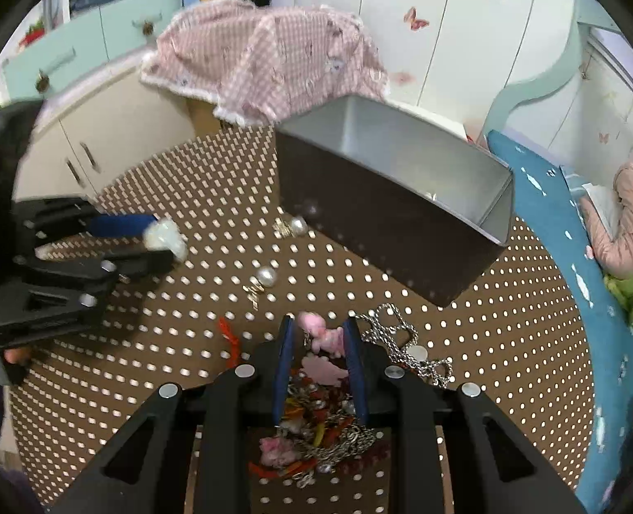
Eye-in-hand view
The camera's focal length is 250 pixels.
The spot at pixel (289,87) is at a depth of 657mm.
From the camera's viewpoint, the closer of the pink charm at (328,336) and the spot at pixel (290,450) is the spot at pixel (290,450).
Along the camera's viewing axis, the spot at pixel (211,191) is 200mm out.
The distance from the camera to the spot at pixel (320,472) comes out to 94mm.
In the real scene, the pink charm at (328,336) and the spot at pixel (381,112) are separated by 171mm, point to point.
